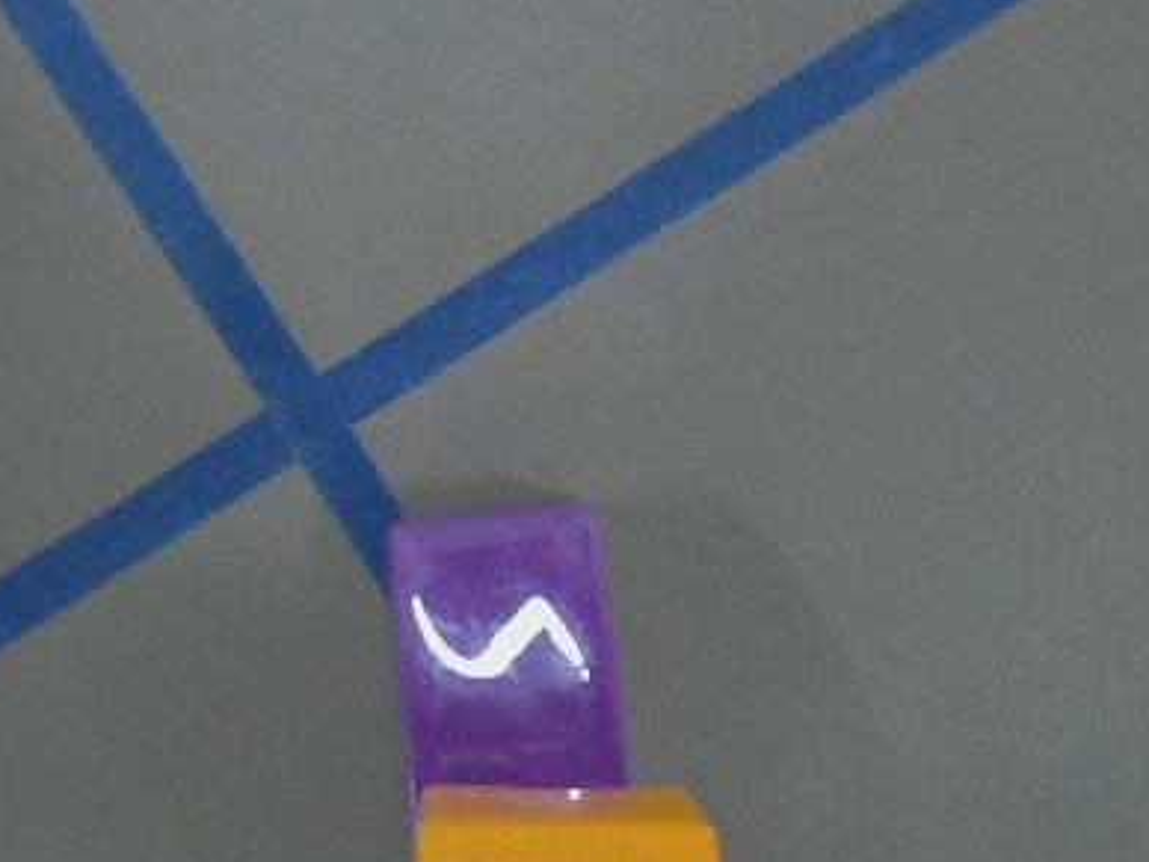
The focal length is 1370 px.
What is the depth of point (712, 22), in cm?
21.9
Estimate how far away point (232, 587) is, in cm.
22.1
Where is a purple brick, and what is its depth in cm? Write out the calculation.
Position in the image: (501, 617)
Edges: (397, 665), (612, 643)
Span in pixels = √((612 − 397)² + (665 − 643)²) = 216 px
True span ≈ 3.1 cm
Distance from the camera = focal length × true span ÷ span in pixels = 1370 × 3.1 ÷ 216 = 19.7 cm
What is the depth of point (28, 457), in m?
0.22
